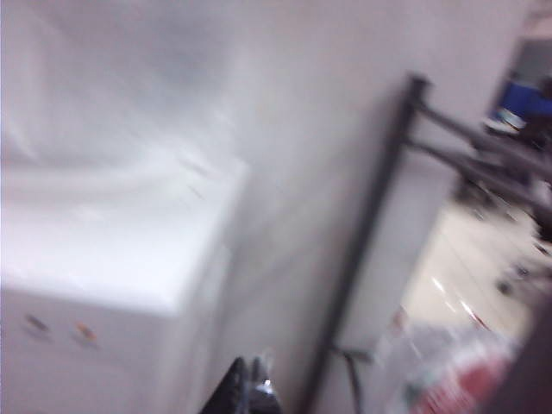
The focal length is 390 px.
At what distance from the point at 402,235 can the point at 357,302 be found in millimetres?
113

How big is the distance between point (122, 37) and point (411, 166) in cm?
34.4

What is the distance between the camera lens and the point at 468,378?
343 mm

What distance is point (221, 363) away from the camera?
23.16 inches

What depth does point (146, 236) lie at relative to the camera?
0.241 metres

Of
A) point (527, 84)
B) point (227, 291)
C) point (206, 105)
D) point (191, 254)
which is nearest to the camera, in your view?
point (191, 254)

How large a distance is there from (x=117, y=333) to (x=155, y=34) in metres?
0.161

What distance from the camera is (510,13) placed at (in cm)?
39.3

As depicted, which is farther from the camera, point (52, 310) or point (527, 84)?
point (527, 84)

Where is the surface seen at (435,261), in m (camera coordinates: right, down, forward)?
(0.966, 0.351, 2.467)

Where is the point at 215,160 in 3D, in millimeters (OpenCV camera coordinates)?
(-60, -41, 358)

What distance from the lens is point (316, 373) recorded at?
0.561 metres

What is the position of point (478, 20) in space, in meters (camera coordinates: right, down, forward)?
(0.198, -0.187, 0.396)

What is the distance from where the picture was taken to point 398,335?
0.485m

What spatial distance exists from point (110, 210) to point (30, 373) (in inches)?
3.99

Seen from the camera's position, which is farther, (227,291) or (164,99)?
(227,291)

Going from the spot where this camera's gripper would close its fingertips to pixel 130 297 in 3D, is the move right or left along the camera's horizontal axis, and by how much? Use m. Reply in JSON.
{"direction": "left", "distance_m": 0.065}

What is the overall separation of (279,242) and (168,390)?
29.3 cm

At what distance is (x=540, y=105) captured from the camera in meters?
3.103

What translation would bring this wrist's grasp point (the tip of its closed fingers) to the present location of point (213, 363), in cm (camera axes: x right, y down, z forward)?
(-9.2, 19.9, 49.4)

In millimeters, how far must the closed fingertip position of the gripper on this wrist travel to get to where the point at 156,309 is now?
111

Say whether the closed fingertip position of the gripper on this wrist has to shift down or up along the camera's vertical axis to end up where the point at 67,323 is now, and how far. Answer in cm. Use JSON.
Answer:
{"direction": "down", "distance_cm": 2.0}

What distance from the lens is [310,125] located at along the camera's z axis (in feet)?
1.469

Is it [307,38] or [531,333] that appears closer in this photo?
[531,333]

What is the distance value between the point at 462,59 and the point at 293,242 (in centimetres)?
28.2

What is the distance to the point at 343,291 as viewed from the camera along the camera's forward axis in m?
0.501

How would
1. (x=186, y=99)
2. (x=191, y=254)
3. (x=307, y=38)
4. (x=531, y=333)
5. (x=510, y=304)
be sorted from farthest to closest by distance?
(x=510, y=304), (x=307, y=38), (x=186, y=99), (x=191, y=254), (x=531, y=333)
